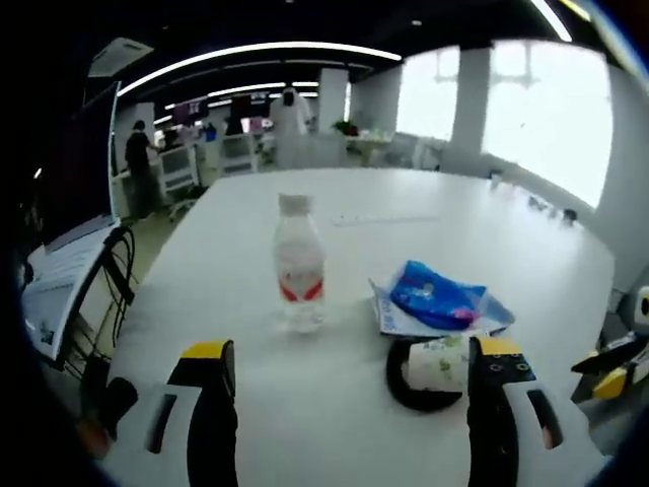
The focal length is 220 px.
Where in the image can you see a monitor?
(61, 183)

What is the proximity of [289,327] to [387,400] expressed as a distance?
156mm

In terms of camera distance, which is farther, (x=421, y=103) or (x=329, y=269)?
(x=421, y=103)

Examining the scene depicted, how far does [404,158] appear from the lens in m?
2.944

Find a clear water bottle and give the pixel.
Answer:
(300, 266)

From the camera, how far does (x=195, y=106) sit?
81.78 inches

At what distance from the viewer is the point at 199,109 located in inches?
84.34

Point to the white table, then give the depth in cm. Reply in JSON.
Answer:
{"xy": [507, 218], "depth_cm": 67.8}

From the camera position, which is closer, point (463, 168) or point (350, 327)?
point (350, 327)

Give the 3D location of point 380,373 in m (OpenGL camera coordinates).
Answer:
(0.040, -0.144, -0.219)

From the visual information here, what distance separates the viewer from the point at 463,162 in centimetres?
259.9

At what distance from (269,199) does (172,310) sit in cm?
47.2

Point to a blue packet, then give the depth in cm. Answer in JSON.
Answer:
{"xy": [437, 297], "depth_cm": 28.4}

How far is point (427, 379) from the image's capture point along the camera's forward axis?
16.9cm

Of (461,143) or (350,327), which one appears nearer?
(350,327)

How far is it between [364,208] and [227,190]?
1.800ft

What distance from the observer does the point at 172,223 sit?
2.069m

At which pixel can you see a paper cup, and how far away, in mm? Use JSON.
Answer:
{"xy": [438, 365], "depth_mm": 167}

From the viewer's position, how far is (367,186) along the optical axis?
0.804 metres

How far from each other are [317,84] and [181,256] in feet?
19.749

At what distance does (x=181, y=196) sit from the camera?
2.359 m

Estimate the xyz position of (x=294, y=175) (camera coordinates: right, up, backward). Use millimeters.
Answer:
(-231, 335, -907)
